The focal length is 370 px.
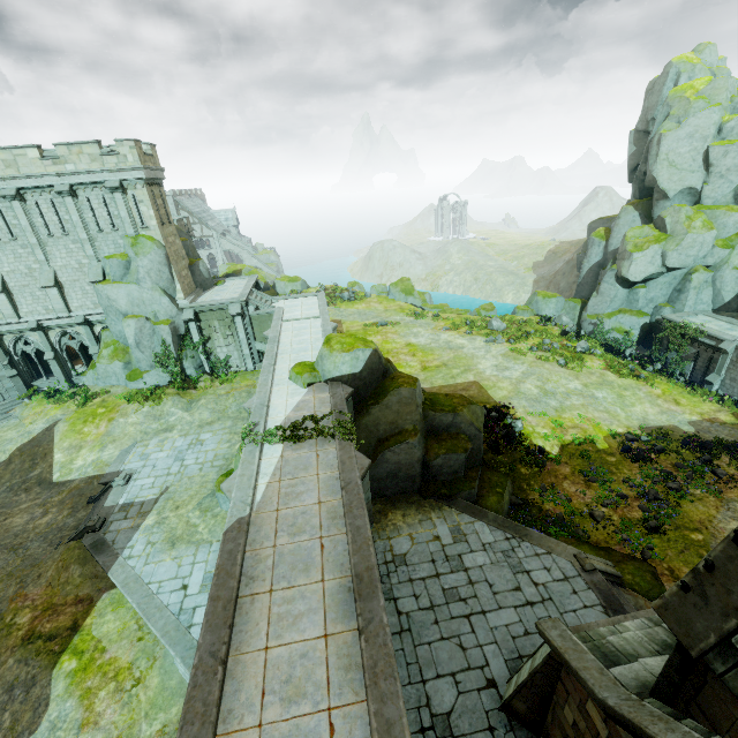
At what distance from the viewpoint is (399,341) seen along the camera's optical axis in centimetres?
3425

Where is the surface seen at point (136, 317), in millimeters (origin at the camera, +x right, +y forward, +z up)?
(-16185, 25703, 3574)

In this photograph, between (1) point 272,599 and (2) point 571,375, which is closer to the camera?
(1) point 272,599

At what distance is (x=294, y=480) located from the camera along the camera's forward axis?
1263 centimetres

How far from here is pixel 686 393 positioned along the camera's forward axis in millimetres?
25391

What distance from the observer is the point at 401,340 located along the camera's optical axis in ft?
113

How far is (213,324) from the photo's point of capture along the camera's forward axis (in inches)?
1148

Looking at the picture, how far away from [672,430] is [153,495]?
97.2ft

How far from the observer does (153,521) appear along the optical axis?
1764 centimetres

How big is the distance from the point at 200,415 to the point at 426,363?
17.2 m

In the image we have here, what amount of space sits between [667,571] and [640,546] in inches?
47.4

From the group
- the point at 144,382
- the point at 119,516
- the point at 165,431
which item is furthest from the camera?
the point at 144,382

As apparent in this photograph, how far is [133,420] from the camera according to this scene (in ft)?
80.9

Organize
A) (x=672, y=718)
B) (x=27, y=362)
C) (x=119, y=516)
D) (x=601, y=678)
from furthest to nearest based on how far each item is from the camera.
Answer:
(x=27, y=362)
(x=119, y=516)
(x=601, y=678)
(x=672, y=718)

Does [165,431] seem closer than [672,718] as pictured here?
No

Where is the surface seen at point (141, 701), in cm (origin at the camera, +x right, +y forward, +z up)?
(-754, 1222, -1102)

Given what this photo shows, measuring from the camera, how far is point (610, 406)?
24.4 metres

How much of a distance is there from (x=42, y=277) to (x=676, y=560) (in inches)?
1568

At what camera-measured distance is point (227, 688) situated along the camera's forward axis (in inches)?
295

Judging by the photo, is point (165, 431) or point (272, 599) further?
point (165, 431)

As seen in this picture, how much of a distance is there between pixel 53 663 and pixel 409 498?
48.6ft

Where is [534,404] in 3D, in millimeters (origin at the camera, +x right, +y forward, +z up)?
(10784, 24047, -2292)

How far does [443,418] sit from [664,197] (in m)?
28.7
